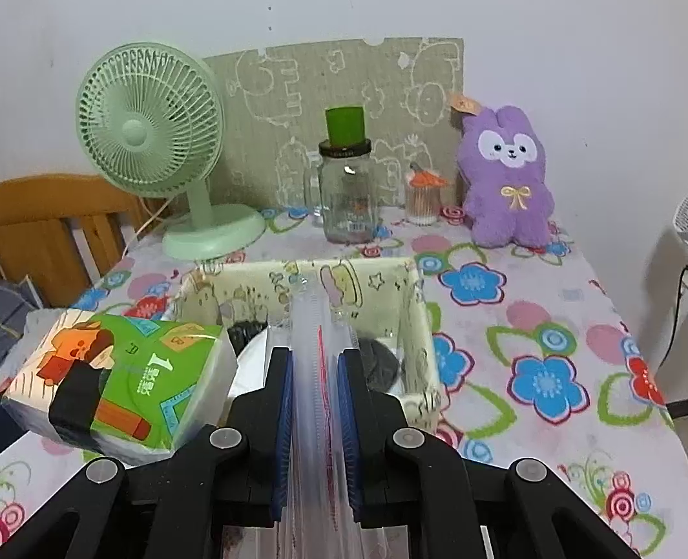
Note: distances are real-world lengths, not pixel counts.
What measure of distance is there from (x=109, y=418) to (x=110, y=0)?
2.503 ft

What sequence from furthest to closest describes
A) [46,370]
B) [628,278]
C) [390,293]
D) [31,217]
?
[31,217], [628,278], [390,293], [46,370]

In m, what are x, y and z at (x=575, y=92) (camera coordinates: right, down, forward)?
(0.390, -0.300, 0.522)

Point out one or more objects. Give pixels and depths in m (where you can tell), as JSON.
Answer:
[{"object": "green desk fan", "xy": [153, 136], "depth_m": 0.416}, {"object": "purple plush rabbit", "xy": [508, 181], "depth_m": 0.500}, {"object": "patterned fabric storage box", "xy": [402, 284]}, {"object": "wooden chair", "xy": [40, 232], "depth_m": 0.761}, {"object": "toothpick jar", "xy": [424, 200], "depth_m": 0.579}]

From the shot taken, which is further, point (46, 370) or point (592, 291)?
point (592, 291)

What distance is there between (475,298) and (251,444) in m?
0.394

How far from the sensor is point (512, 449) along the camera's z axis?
270 mm

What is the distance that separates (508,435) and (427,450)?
0.250 m

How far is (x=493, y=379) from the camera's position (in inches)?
13.13

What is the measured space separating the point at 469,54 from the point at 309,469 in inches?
24.21

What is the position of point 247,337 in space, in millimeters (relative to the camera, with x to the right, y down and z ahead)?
(-81, 49, 325)

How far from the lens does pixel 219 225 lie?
599 mm

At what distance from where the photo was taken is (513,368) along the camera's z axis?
1.118 feet

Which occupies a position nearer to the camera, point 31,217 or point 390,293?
point 390,293

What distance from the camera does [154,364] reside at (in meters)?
0.113

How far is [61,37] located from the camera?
53.2 centimetres

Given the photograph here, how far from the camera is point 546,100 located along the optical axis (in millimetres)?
539

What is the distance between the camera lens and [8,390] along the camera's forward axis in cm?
9.4
